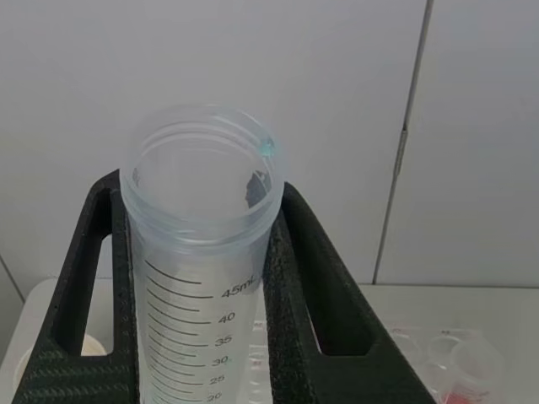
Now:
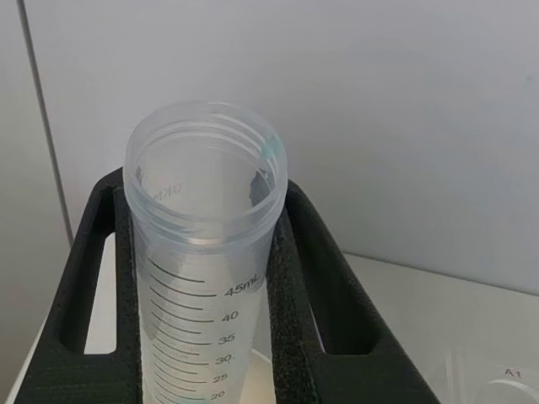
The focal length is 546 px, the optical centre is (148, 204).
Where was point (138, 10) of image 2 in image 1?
[17, 186]
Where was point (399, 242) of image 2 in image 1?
hidden
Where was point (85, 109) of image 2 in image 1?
[8, 233]
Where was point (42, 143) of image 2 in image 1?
out of view
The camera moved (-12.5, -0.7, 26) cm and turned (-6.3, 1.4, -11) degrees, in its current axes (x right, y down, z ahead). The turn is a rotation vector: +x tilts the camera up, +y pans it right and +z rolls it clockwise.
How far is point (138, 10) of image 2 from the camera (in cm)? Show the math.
In image 1: (17, 186)
Lens distortion: small
Without the rotation = (17, 186) rotated by (6.3, -1.4, 11) degrees = (13, 99)
Shift in x = 13 - 138 = -125 px
Pixels from centre = 13 - 148 = -135 px
Depth = (focal length × move right - pixels from centre × move ahead) / shift = (546 × (-12.5) - (-135) × 26) / (-125) = (-6825 - (-3510)) / (-125) = -3315 / (-125) = 26.5 cm
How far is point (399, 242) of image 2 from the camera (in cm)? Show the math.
In image 1: hidden, so can't triangulate
Depth ≈ 33.0 cm
